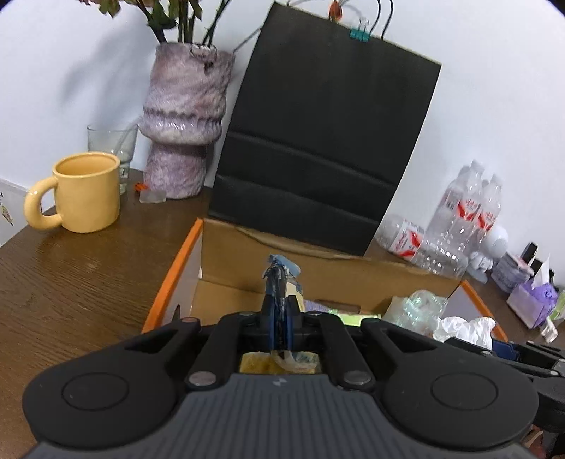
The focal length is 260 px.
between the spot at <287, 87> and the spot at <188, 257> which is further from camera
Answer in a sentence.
Out of the spot at <287, 87> and the spot at <188, 257>, the one further from the camera is the spot at <287, 87>.
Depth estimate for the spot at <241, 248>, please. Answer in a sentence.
Looking through the camera, the spot at <241, 248> is about 0.251 metres away.
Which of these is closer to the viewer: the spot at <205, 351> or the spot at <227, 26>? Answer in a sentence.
Checking the spot at <205, 351> against the spot at <227, 26>, the one with less depth is the spot at <205, 351>.
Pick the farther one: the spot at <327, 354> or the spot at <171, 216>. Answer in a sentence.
Of the spot at <327, 354> and the spot at <171, 216>, the camera is farther from the spot at <171, 216>.
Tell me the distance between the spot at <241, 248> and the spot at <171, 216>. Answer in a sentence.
The spot at <241, 248> and the spot at <171, 216> are 0.166 metres apart.
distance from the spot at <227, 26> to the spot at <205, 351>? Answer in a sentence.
The spot at <227, 26> and the spot at <205, 351> sit about 0.493 metres from each other.
